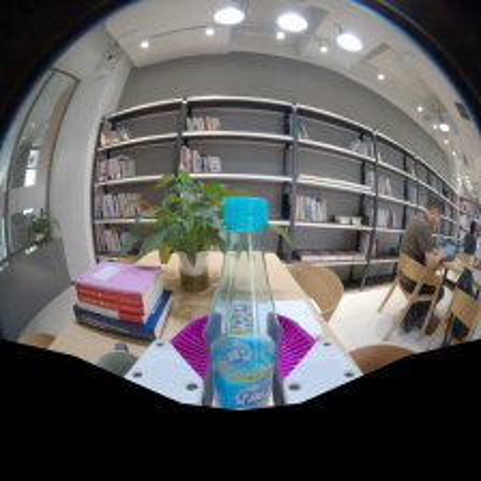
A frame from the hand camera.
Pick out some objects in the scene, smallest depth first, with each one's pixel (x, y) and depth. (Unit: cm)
- green cup: [119, 361], 18.4 cm
- blue book: [157, 318], 34.9 cm
- pink book: [121, 278], 36.0 cm
- green potted plant: [187, 222], 39.7 cm
- wooden chair: [318, 284], 82.7 cm
- black metal bookshelf: [394, 175], 197.0 cm

